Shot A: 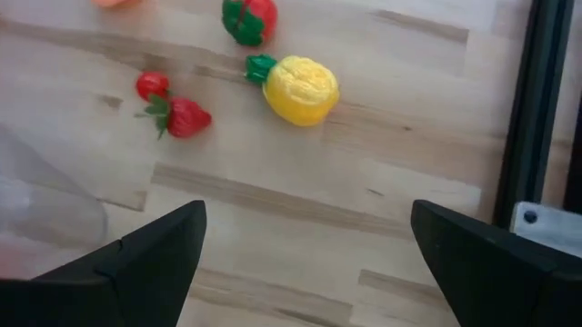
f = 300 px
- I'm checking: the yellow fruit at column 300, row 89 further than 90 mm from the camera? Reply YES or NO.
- YES
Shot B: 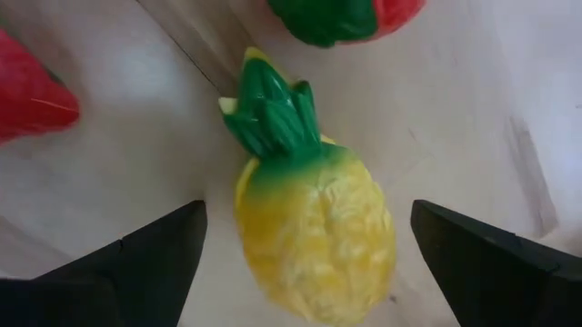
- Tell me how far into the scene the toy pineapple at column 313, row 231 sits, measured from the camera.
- 74 mm
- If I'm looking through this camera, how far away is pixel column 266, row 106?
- 76 mm
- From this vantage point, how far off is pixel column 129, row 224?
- 109 mm
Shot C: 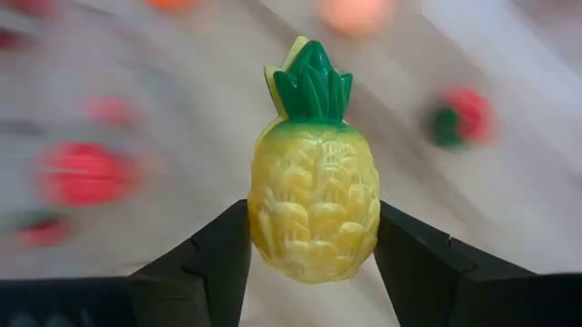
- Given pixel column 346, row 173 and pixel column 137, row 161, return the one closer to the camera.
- pixel column 346, row 173
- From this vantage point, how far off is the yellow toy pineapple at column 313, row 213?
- 83 mm
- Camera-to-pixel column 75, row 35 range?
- 311 mm
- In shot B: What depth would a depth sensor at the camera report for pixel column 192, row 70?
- 94 mm
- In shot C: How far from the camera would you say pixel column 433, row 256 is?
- 68 mm
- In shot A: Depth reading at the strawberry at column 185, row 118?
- 223 mm
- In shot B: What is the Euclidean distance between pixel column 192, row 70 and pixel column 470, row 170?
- 126 mm
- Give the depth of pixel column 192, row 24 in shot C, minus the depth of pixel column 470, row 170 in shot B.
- 148 mm
